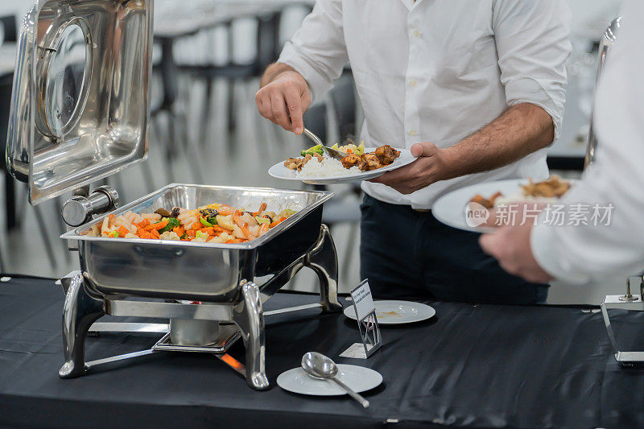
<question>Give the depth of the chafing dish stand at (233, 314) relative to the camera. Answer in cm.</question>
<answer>210.8 cm.</answer>
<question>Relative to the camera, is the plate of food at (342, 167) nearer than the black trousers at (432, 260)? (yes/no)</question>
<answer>Yes.</answer>
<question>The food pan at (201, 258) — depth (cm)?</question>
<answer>205.5 cm.</answer>
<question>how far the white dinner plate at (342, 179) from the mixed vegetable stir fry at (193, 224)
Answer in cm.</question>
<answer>30.4 cm.</answer>
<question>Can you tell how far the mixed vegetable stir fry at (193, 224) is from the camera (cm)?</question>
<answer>225.3 cm.</answer>
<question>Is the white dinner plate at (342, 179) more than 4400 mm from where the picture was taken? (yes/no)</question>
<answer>No.</answer>
